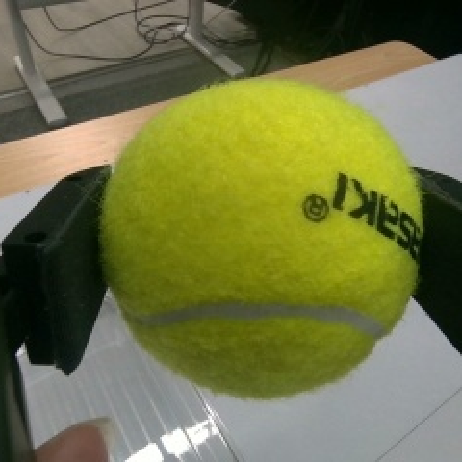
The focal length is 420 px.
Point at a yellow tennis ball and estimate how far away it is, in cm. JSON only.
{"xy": [262, 226], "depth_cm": 7.5}
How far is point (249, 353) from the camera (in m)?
0.08
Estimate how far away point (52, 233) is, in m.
0.08
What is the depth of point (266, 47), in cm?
211.6
